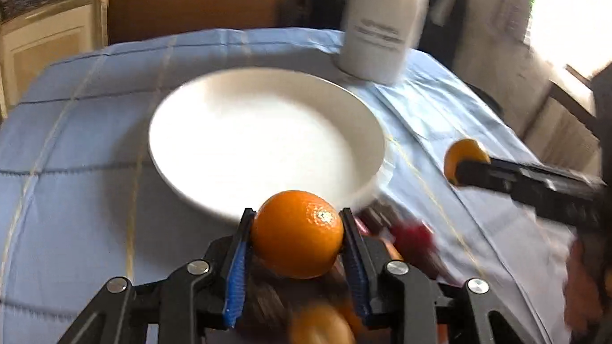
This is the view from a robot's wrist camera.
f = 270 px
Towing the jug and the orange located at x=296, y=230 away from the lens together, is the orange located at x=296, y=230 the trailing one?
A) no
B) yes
B
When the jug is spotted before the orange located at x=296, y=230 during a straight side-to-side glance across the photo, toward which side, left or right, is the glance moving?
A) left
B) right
A
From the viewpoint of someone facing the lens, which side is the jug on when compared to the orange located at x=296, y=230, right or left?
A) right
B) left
B
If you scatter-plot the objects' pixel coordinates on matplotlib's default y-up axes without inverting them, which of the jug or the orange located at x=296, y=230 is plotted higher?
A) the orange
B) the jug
A
